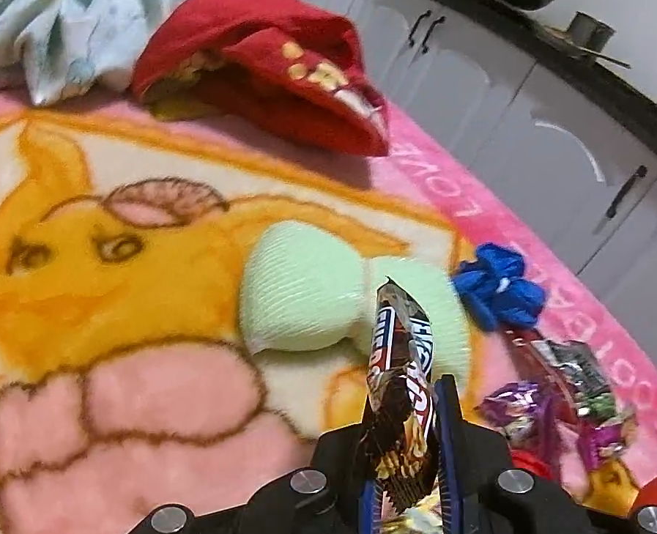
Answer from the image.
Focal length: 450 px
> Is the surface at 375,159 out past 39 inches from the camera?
no
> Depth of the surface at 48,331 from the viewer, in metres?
Somewhere near 0.183 metres.
